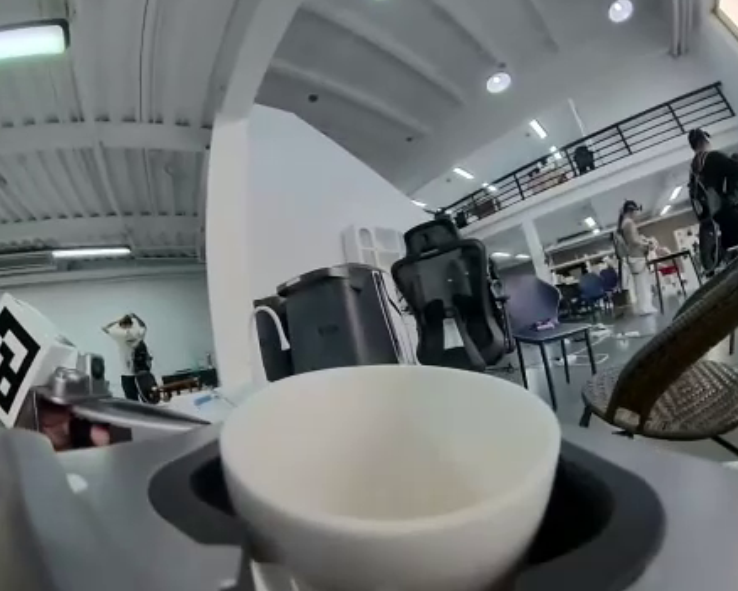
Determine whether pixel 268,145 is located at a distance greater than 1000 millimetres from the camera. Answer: Yes
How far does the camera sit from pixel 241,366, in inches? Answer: 52.4
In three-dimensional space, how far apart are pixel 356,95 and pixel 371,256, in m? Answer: 4.752
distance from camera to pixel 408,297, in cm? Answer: 139.9
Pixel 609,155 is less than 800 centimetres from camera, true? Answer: Yes
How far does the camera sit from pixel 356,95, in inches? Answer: 200.2
